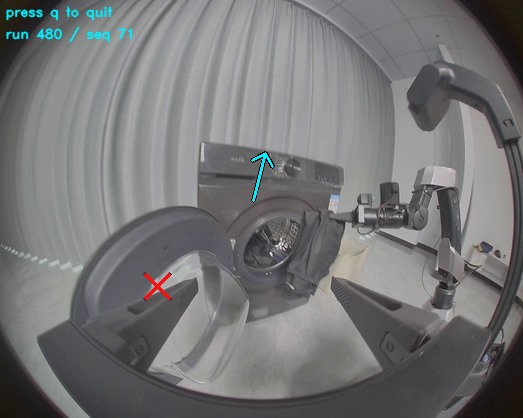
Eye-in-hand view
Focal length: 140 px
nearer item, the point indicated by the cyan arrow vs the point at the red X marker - the point at the red X marker
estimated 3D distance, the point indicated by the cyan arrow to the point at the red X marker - 433 millimetres
